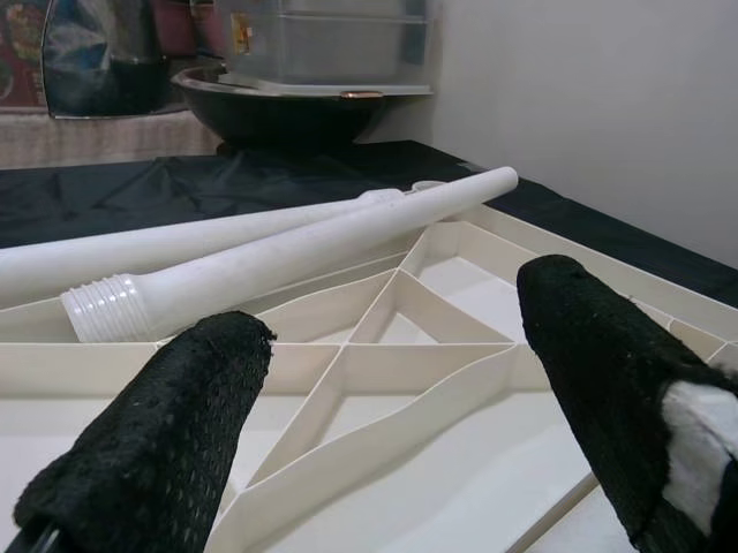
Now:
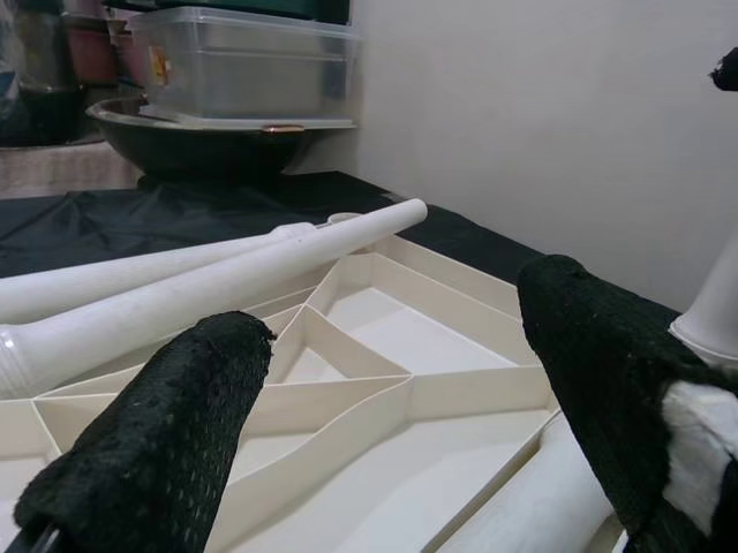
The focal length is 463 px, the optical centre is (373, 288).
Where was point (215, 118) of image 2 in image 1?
[294, 84]
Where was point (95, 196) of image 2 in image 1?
[181, 161]
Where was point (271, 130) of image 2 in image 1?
[350, 96]
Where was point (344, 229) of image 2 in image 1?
[433, 196]
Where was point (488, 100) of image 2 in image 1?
[582, 62]
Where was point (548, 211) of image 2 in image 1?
[644, 182]
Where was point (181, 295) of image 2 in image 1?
[280, 254]
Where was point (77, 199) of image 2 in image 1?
[167, 164]
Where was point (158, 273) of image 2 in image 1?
[254, 233]
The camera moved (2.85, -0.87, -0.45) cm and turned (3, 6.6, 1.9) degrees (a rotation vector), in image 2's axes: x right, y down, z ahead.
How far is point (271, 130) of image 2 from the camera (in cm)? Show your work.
Same point in image 1: (350, 96)
Lens distortion: small
Corrected for the turn = (350, 96) rotated by (-3, -6.6, -1.9) degrees = (291, 123)
Disparity in x = 291 - 271 = 20 px
Pixels from centre = 291 - 373 = -82 px
Depth = (focal length × move right - pixels from centre × move ahead) / disparity = (463 × 2.85 - (-82) × (-0.45)) / 20 = (1319.55 - 36.9) / 20 = 1282.65 / 20 = 64.1 cm
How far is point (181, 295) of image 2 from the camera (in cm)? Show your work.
Same point in image 1: (280, 254)
Lens distortion: small
Corrected for the turn = (280, 254) rotated by (-3, -6.6, -1.9) degrees = (223, 282)
Disparity in x = 223 - 181 = 42 px
Pixels from centre = 223 - 373 = -150 px
Depth = (focal length × move right - pixels from centre × move ahead) / disparity = (463 × 2.85 - (-150) × (-0.45)) / 42 = (1319.55 - 67.5) / 42 = 1252.05 / 42 = 29.8 cm
